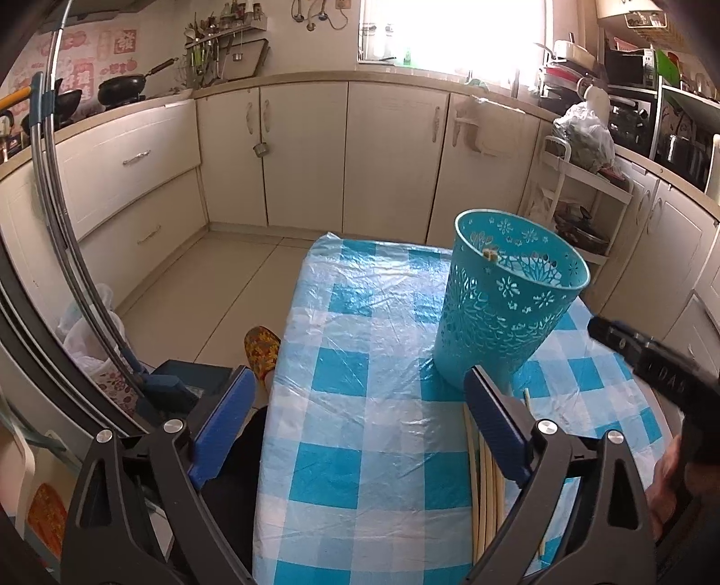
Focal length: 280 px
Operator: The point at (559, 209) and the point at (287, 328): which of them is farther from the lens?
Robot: It would be the point at (559, 209).
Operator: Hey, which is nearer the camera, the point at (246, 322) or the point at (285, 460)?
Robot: It's the point at (285, 460).
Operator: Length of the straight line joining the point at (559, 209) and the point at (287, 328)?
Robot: Around 110.3 cm.
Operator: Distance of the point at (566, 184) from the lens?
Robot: About 81.2 cm.
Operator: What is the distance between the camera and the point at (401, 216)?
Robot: Its depth is about 112.4 cm.
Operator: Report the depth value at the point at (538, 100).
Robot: I'd say 99.6 cm.
